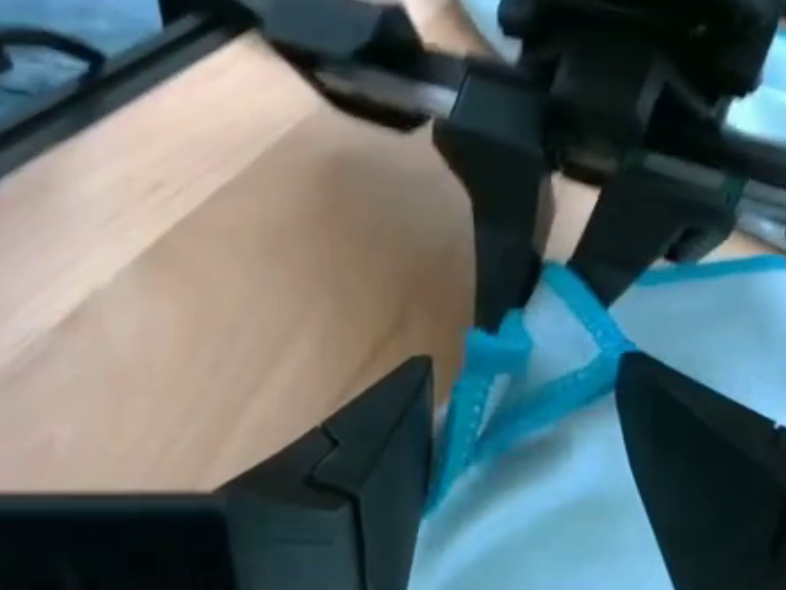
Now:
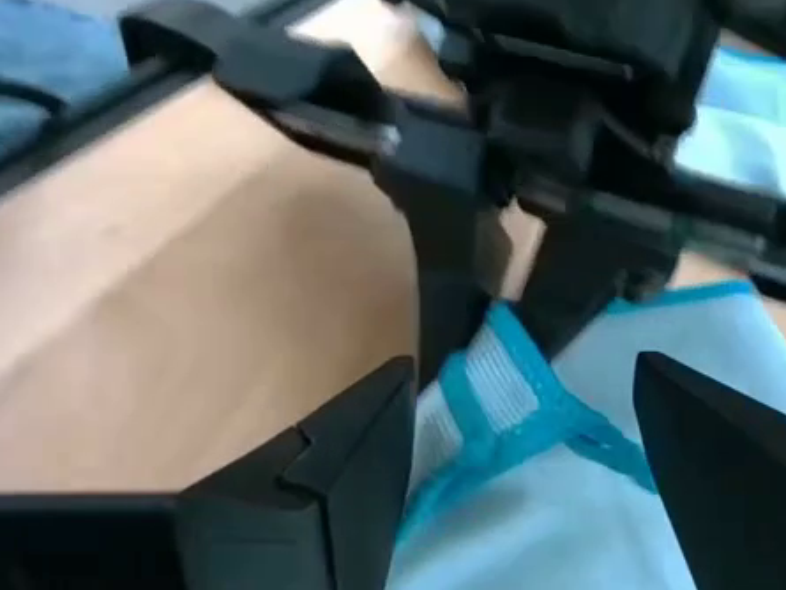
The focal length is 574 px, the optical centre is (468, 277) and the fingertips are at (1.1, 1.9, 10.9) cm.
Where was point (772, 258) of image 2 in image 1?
out of view
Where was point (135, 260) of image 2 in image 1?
[177, 216]
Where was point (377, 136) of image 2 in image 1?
[425, 97]
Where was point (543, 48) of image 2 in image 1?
[604, 5]
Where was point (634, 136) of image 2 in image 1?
[696, 96]
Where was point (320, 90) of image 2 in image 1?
[370, 49]
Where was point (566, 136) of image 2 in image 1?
[636, 94]
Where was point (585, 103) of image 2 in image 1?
[656, 60]
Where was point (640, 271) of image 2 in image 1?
[698, 228]
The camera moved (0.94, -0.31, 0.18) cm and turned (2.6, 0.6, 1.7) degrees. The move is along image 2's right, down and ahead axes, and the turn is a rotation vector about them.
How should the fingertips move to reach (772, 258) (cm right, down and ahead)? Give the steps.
Same point in image 1: out of view, so can't triangulate
Depth by eye ~ 12.8 cm
Right of the camera = (x - centre x) * depth / focal length = (772 - 468) * 12.8 / 574 = 6.8 cm
Down from the camera = (y - centre y) * depth / focal length = (258 - 277) * 12.8 / 574 = -0.4 cm
From the fingertips = (right, down, depth) - fingertips = (6.8, -0.4, 12.8) - (1.1, 1.9, 10.9) = (5.7, -2.3, 1.9) cm
Between the fingers? no
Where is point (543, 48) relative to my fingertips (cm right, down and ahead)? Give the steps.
Same point in image 1: (604, 5)
Lens distortion: small
Corrected for the turn = (604, 5) rotated by (-2.6, -0.6, -1.7) degrees = (587, 33)
Shift in x = 587 - 543 = 44 px
Pixels from centre = 587 - 468 = 119 px
Depth = (focal length * move right - pixels from centre * move ahead) / shift = (574 * 0.94 - 119 * 0.18) / 44 = (539.56 - 21.42) / 44 = 518.14 / 44 = 11.8 cm
Right of the camera = (x - centre x) * depth / focal length = (543 - 468) * 11.8 / 574 = 1.5 cm
Down from the camera = (y - centre y) * depth / focal length = (48 - 277) * 11.8 / 574 = -4.7 cm
From the fingertips = (right, down, depth) - fingertips = (1.5, -4.7, 11.8) - (1.1, 1.9, 10.9) = (0.4, -6.6, 0.9) cm
Between the fingers? no
